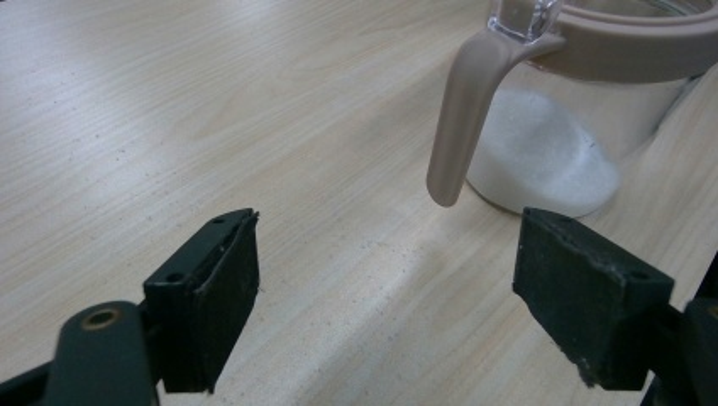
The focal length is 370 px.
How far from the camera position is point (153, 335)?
0.065 meters

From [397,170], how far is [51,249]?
17.3 cm

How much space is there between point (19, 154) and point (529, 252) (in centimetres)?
27.5

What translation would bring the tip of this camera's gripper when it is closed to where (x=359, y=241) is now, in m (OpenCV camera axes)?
(-0.009, 0.010, 0.059)

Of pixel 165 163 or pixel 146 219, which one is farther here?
pixel 165 163

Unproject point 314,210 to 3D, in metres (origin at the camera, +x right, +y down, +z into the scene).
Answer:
(-0.023, 0.004, 0.184)

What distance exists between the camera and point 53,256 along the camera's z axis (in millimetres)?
170

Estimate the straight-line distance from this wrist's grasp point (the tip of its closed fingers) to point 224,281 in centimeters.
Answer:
5.3

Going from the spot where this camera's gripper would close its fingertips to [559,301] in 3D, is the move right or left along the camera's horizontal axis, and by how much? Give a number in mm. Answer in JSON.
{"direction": "right", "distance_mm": 34}

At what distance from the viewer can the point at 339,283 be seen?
159 mm

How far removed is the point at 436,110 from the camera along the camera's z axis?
232 mm

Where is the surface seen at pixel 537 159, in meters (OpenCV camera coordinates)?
(0.087, -0.021, 0.179)

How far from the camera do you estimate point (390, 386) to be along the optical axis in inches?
5.20

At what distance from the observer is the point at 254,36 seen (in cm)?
30.0

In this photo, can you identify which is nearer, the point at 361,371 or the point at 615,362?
the point at 615,362

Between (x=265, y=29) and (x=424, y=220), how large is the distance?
22.9 cm

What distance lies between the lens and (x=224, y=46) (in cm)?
29.1

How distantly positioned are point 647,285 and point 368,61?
245 mm

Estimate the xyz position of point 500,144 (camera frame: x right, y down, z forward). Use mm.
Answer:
(71, -29, 184)

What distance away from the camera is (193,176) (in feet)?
0.659

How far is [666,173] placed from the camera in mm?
194

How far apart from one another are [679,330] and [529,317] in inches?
3.61

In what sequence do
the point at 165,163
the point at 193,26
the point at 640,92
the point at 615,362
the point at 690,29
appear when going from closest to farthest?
the point at 615,362, the point at 690,29, the point at 640,92, the point at 165,163, the point at 193,26

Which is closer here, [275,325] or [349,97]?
[275,325]

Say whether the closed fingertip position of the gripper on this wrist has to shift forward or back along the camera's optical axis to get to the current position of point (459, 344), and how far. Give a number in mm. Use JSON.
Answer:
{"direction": "forward", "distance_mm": 28}

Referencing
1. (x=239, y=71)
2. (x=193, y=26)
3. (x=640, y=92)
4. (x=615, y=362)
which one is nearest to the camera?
(x=615, y=362)

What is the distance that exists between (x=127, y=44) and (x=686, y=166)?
0.394 metres
